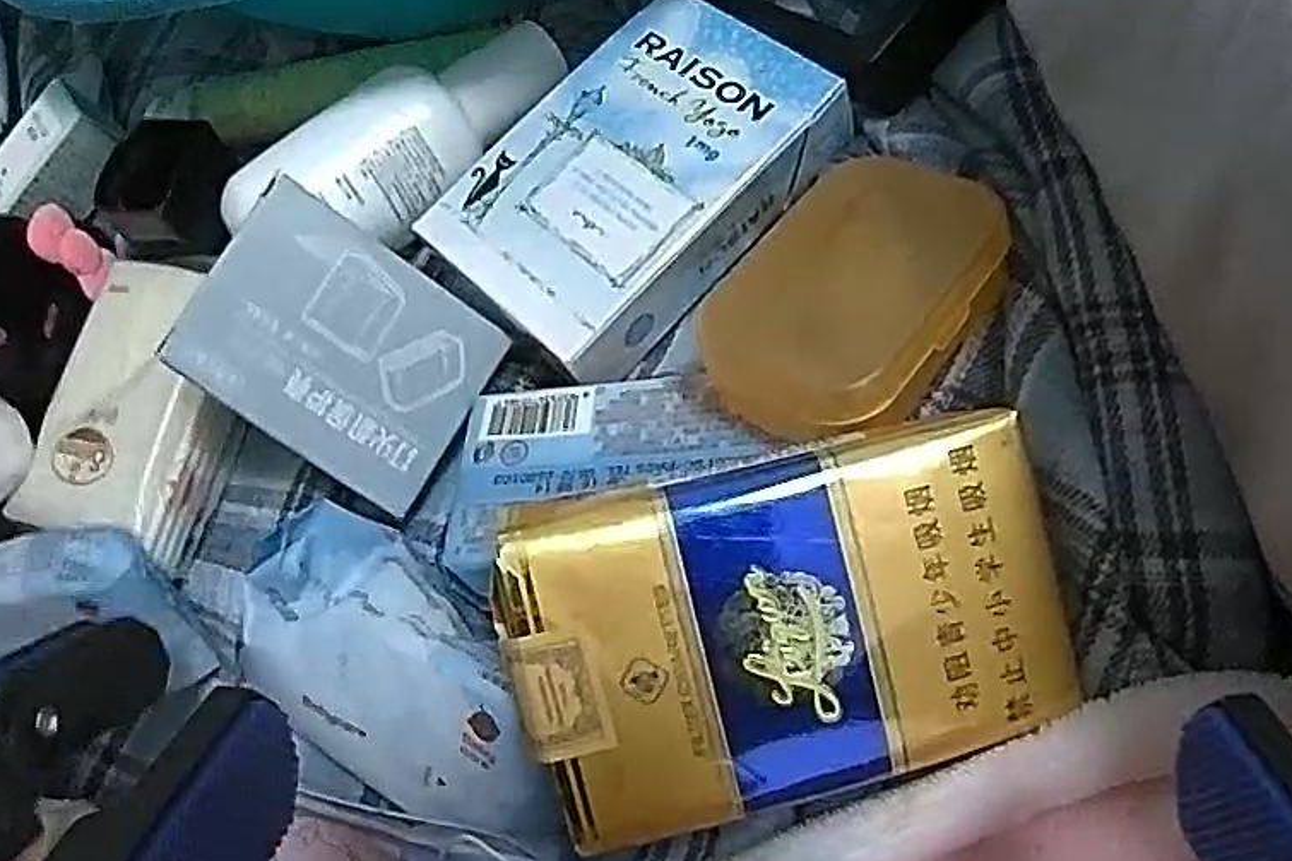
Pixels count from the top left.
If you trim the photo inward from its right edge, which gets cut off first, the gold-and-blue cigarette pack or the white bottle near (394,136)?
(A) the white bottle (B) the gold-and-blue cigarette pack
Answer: B
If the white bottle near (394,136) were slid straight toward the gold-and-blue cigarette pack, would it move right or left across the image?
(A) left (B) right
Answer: B
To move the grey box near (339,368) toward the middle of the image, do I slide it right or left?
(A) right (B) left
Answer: A
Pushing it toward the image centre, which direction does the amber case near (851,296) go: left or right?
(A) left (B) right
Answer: A
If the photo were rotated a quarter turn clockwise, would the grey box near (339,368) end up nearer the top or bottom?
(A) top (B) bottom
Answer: A
